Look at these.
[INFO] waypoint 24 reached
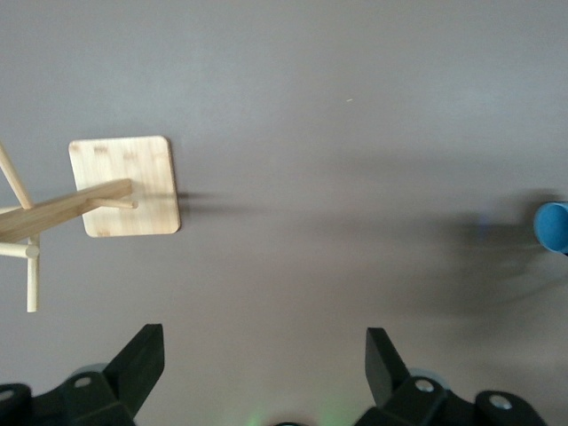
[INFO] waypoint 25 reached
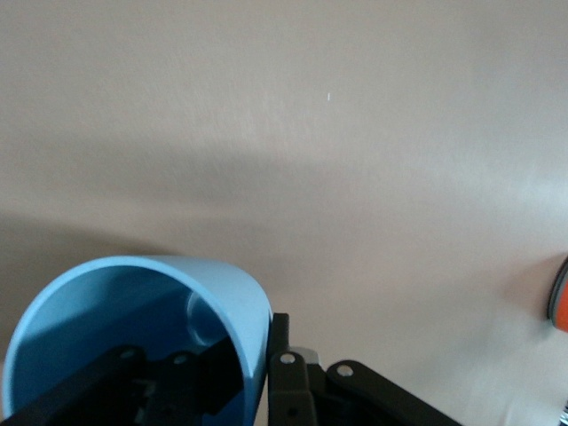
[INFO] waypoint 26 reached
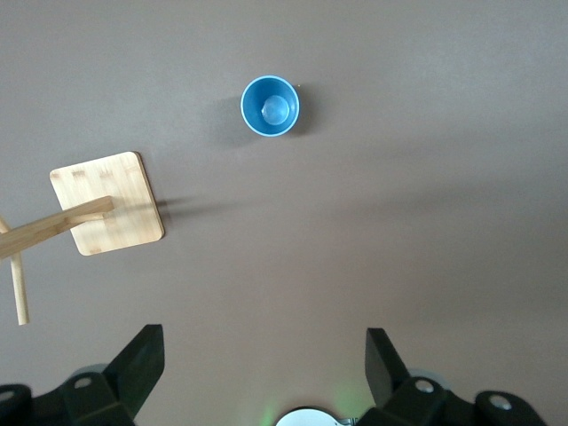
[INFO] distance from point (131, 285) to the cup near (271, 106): 41.9 centimetres
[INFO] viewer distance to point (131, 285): 64.8 centimetres
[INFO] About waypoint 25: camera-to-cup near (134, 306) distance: 16.1 centimetres
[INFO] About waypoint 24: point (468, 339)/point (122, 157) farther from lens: point (468, 339)
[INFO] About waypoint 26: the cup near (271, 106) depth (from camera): 56.0 centimetres
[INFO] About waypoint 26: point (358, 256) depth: 62.4 centimetres
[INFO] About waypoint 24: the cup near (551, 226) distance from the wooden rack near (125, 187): 68.6 centimetres
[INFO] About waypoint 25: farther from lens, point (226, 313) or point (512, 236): point (512, 236)
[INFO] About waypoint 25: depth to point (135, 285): 15.8 centimetres
